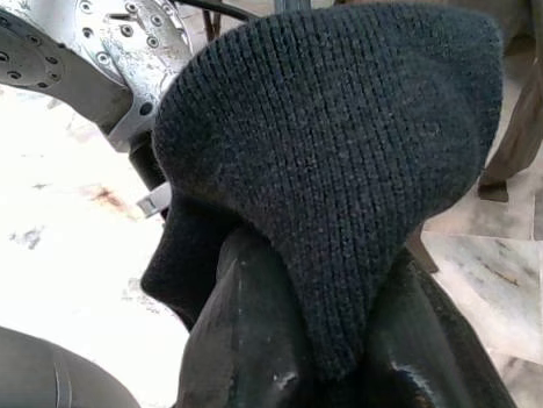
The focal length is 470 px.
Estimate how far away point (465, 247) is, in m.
1.05
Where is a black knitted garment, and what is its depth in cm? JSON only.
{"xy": [328, 127], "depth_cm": 6.2}
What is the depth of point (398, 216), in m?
0.06
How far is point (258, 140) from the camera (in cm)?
6.6
